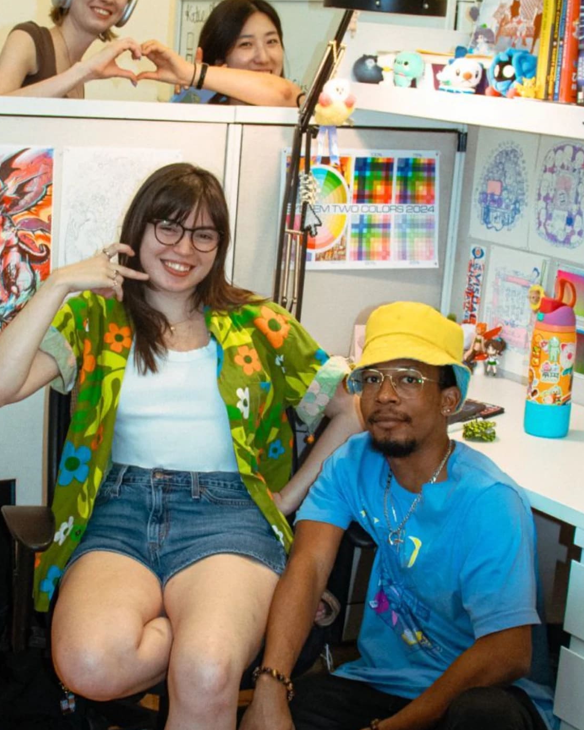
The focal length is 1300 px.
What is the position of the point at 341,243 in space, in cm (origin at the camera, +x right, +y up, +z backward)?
(10, 26, -277)

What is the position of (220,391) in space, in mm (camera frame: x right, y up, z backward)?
(-123, -46, -2241)

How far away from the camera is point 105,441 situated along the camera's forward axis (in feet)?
7.17

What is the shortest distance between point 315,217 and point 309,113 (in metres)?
0.23

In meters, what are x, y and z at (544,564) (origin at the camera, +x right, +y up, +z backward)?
(0.50, -0.40, -2.59)

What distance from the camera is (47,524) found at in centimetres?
211

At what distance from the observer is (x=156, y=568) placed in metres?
2.15

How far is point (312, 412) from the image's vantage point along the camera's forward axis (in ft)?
7.66

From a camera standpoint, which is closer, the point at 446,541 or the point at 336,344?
the point at 446,541

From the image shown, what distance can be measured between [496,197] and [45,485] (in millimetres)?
1149

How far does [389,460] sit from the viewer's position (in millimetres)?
2116

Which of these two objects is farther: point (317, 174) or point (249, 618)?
point (317, 174)

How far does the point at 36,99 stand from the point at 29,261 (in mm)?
299

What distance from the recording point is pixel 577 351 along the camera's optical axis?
8.67 ft

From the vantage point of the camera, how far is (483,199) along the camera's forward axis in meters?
2.88

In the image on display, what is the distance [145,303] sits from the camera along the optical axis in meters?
2.27

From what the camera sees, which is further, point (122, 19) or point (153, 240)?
point (122, 19)

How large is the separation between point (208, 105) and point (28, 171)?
0.40 metres

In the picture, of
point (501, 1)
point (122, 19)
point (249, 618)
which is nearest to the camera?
point (249, 618)

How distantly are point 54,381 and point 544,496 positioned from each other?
0.84 m

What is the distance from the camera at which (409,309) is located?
82.8 inches

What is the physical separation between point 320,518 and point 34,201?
0.81m

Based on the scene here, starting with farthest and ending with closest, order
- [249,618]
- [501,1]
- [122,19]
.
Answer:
[122,19] → [501,1] → [249,618]
